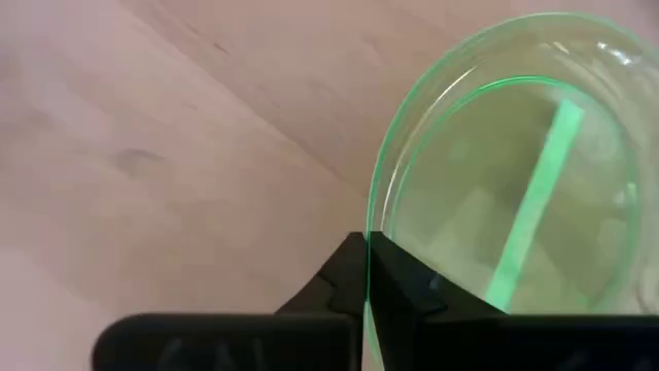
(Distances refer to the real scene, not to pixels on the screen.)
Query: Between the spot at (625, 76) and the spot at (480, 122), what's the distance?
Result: Somewhere around 0.066m.
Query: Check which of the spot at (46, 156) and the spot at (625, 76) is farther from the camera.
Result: The spot at (625, 76) sits farther back.
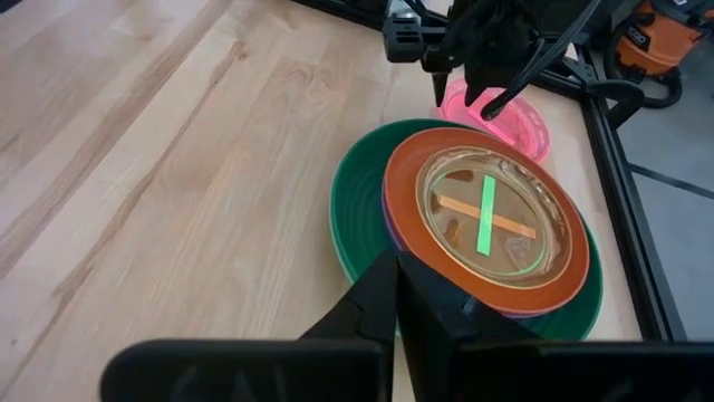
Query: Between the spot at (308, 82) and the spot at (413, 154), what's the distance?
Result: Somewhere around 0.172m.
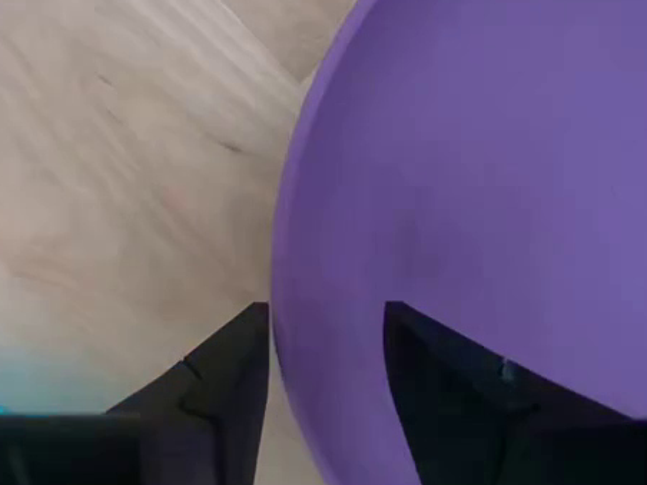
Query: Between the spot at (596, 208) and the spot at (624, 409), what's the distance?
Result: Somewhere around 0.058m.
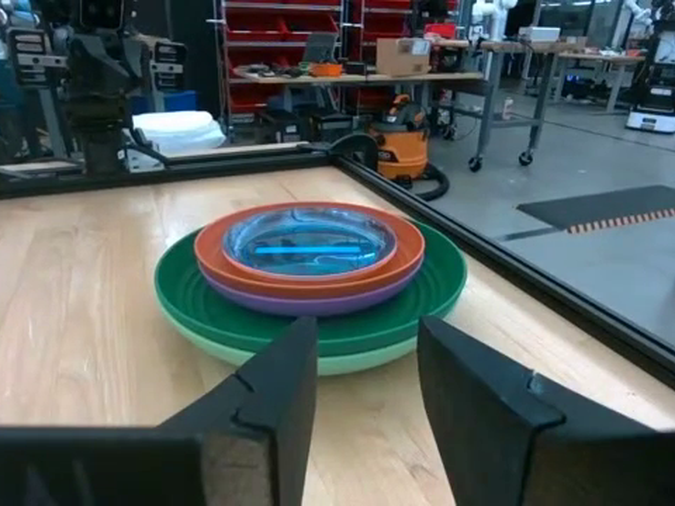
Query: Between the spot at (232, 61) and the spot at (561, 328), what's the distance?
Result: Somewhere around 3.709m.
